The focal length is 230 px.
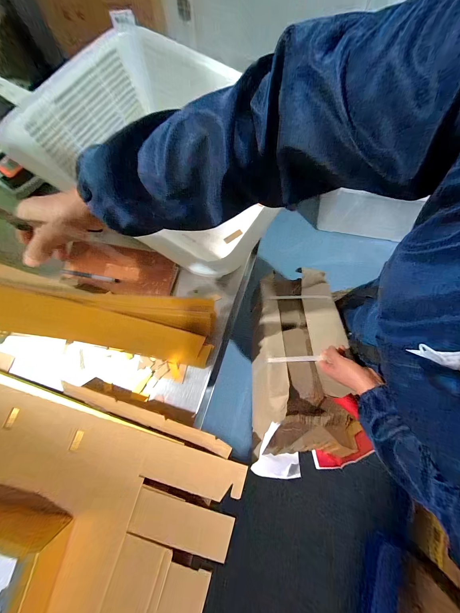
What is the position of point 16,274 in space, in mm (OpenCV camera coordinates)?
(-391, -60, 424)

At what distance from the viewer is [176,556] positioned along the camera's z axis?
409 millimetres

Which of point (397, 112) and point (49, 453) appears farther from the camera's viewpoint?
point (49, 453)

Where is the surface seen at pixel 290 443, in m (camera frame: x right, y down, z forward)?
(0.150, 0.338, 0.563)

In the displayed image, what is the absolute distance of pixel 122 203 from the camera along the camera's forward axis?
236mm

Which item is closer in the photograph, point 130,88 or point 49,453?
point 49,453

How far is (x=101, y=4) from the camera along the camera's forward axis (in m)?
0.79

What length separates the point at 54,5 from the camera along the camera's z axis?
772mm

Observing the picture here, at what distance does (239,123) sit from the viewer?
21.4 centimetres

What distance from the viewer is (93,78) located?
19.78 inches

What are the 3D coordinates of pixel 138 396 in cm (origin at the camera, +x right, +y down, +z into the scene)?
(-19.7, 19.4, 49.5)

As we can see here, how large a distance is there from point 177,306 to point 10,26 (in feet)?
7.00

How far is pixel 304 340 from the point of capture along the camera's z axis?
562 millimetres

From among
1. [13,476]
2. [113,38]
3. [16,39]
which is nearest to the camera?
[13,476]

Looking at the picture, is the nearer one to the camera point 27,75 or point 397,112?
point 397,112

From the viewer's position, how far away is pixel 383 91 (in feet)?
0.49

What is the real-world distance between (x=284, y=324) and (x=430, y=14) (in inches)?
20.30

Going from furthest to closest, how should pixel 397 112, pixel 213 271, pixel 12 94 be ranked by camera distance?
pixel 12 94 > pixel 213 271 > pixel 397 112

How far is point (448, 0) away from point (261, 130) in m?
0.13

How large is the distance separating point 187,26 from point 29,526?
204.3 centimetres

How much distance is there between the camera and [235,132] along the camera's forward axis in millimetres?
218

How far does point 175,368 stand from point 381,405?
38.7cm

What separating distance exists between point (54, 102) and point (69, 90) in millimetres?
44
